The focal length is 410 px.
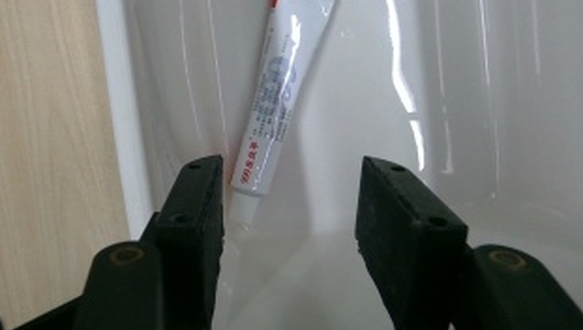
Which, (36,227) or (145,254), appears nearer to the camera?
(145,254)

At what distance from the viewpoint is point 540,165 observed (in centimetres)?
24.6

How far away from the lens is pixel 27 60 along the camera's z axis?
0.217m

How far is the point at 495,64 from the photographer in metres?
0.241

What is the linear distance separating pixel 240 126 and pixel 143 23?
0.262 ft

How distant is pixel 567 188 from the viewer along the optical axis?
0.243 meters

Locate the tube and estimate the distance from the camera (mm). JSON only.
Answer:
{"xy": [278, 89], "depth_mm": 226}

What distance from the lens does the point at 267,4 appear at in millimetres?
226

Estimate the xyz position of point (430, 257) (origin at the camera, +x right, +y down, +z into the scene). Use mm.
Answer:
(24, 16, 75)

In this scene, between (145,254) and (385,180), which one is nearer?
(145,254)

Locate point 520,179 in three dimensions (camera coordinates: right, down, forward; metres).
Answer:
(0.131, 0.008, 0.249)

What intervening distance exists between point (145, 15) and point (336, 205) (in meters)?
0.153

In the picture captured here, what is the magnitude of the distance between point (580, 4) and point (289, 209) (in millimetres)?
193

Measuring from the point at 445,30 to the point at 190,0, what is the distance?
5.67 inches

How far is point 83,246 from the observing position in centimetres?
23.0

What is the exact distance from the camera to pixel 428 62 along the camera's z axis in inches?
9.34

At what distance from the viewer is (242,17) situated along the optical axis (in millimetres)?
225

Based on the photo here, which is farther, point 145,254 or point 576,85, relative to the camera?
point 576,85
